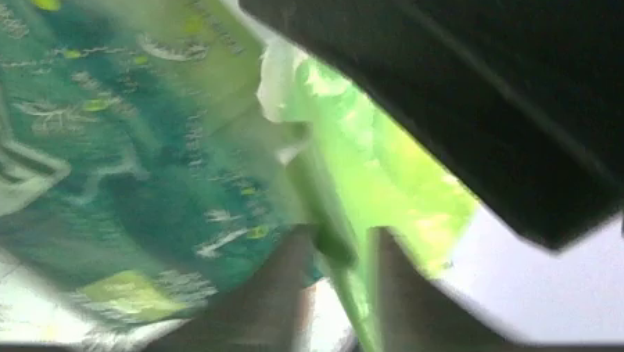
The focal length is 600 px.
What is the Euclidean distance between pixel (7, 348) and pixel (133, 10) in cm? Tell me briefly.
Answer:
A string stretched from pixel (7, 348) to pixel (133, 10) would measure 17.4 cm.
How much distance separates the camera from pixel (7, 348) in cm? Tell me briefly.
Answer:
From the lens, pixel (7, 348) is about 3.5 cm away.
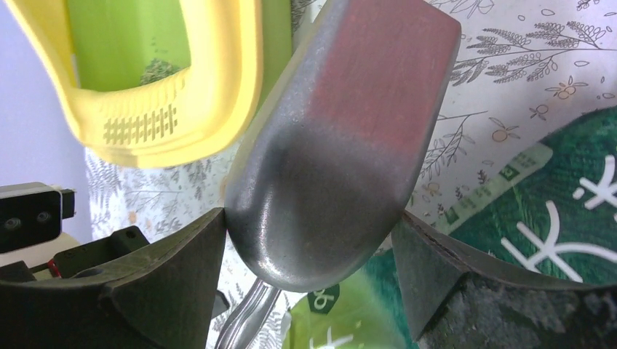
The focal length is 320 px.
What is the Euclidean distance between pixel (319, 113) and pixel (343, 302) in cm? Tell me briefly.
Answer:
A string stretched from pixel (319, 113) to pixel (343, 302) would measure 13.8 cm.
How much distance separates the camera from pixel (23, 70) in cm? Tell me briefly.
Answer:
From the lens, pixel (23, 70) is about 51.3 cm away.
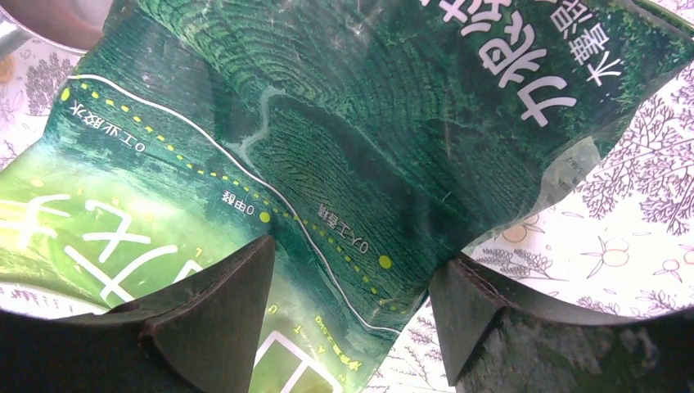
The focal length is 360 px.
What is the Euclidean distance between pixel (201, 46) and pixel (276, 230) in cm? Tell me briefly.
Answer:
A string stretched from pixel (201, 46) to pixel (276, 230) would measure 7.0 cm.
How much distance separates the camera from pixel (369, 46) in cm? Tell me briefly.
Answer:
From the lens, pixel (369, 46) is about 10.6 cm away.
